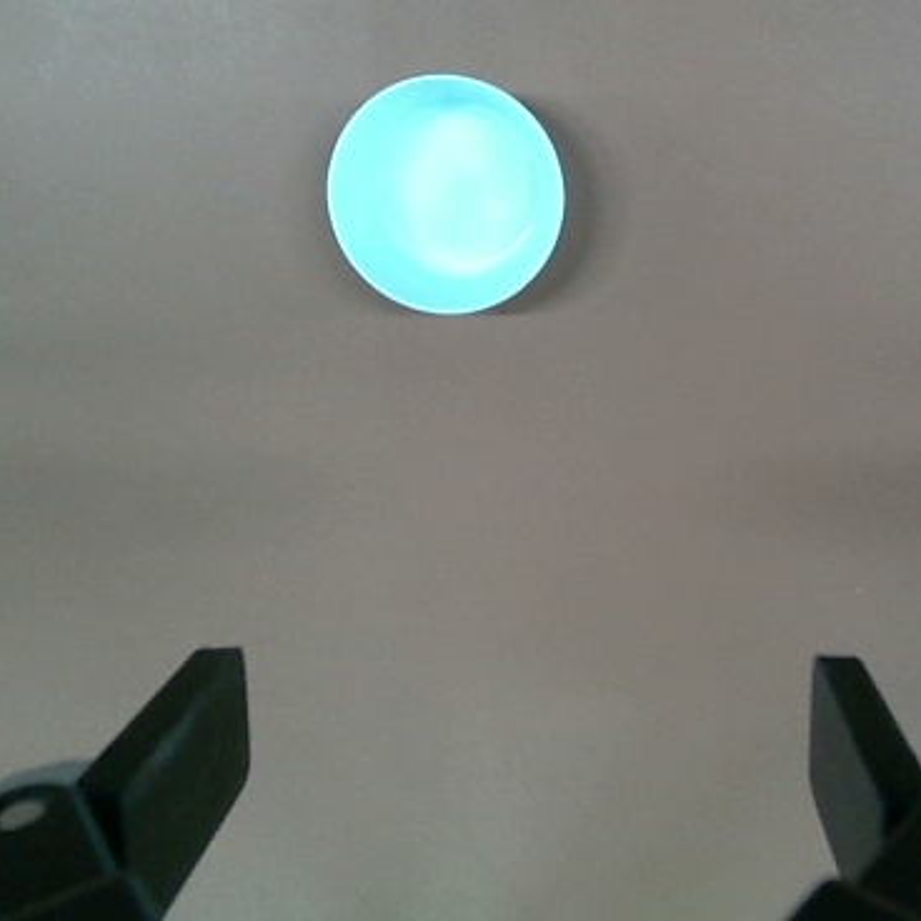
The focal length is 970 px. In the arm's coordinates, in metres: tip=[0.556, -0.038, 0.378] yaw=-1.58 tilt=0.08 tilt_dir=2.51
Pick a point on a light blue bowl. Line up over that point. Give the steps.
Light blue bowl: pixel (449, 201)
Going straight down, the gripper lands at: (606, 310)
Gap right in the picture ≈ -0.085 m
Gap up in the picture ≈ 0.061 m
Picture right, in the arm's axes = (cos(yaw), sin(yaw)) = (cos(-1.58), sin(-1.58)) = (-0.009, -1.000)
Picture up, in the arm's axes = (-sin(yaw), cos(yaw)) = (1.000, -0.009)
Move = gap right × picture right + gap up × picture up = -0.085 × (-0.009, -1.000) + 0.061 × (1.000, -0.009) = (0.062, 0.084) m
Goal = tip + move = (0.556, -0.038) + (0.062, 0.084) = (0.618, 0.046) m
Length of the move = √(0.062² + 0.084²) = 0.104 m
Lined up before the move (within 0.02 m)? 0.104 ≥ 0.02, so no
